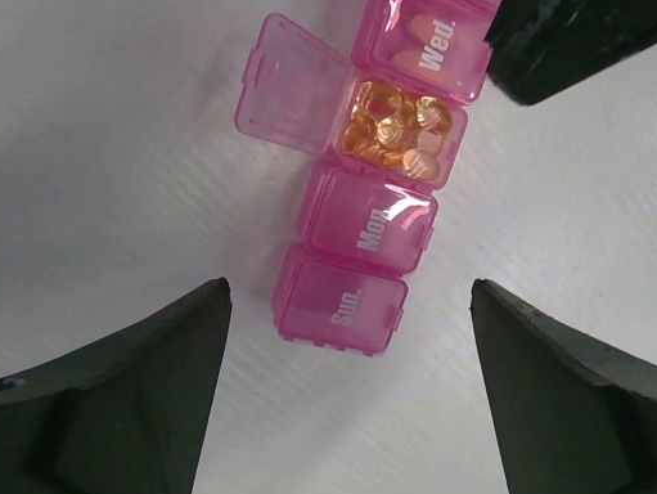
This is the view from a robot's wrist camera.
1. Kindly provide the distance between the surface at 427,475 and the surface at 571,152. Answer in a sentence.
The distance is about 14.7 cm.
2. Check whether the distance from the camera to the surface at 283,28 exceeds 31 cm.
no
3. Depth reading at the surface at 427,475? Tell me briefly.
Approximately 21.7 cm.
4. Estimate depth: the surface at 480,238. Answer in a sentence.
It's about 19.0 cm away.
5. Guess how far the surface at 571,152 is from the lens. Tell me briefly.
Approximately 19.0 cm.
6. What's the straight distance from the surface at 283,28 over to the surface at 532,243? Tell me briefly.
Best guess: 12.8 cm.
7. Which is at a greater distance from the camera, the surface at 532,243 or the surface at 391,270? Answer in a sentence.
It's the surface at 532,243.
